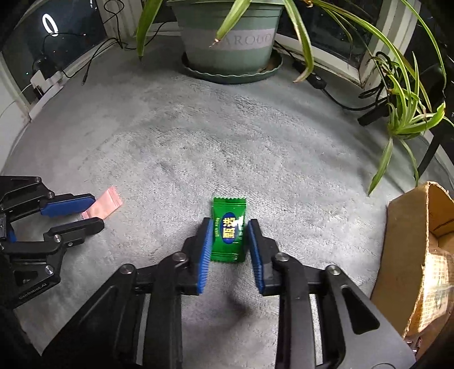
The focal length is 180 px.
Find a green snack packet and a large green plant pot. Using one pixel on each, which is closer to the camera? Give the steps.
Green snack packet: at (229, 212), depth: about 12.6 cm
Large green plant pot: at (243, 51), depth: about 16.3 cm
Comparison: 12.6 < 16.3
Answer: green snack packet
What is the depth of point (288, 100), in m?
0.186
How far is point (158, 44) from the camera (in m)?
0.293
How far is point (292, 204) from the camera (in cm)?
13.3
